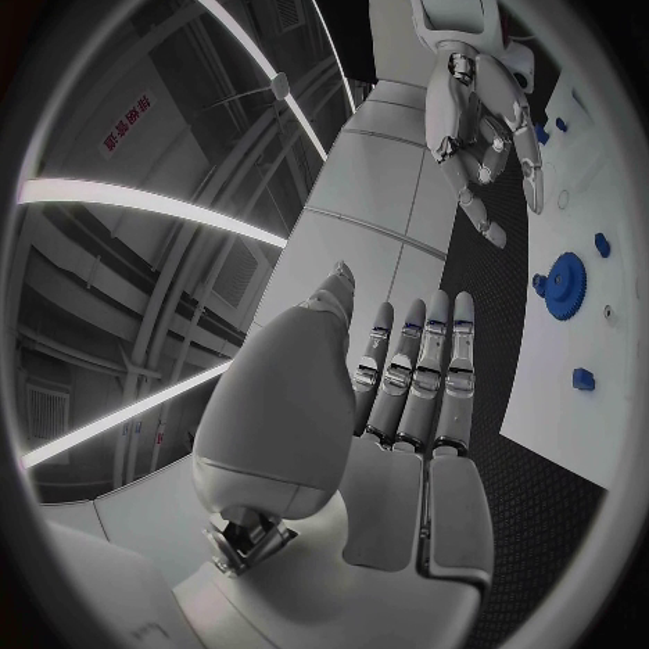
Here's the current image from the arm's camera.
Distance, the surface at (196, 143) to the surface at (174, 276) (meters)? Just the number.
1.39
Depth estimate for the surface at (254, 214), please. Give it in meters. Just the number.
2.91
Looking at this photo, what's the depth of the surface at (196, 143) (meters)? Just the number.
1.64
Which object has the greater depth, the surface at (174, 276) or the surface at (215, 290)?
surface at (215, 290)
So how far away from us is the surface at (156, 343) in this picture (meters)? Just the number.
1.67
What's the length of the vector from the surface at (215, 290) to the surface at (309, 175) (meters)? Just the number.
2.71
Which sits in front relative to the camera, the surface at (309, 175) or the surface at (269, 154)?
surface at (269, 154)
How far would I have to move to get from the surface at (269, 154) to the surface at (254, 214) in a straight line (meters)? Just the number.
0.84
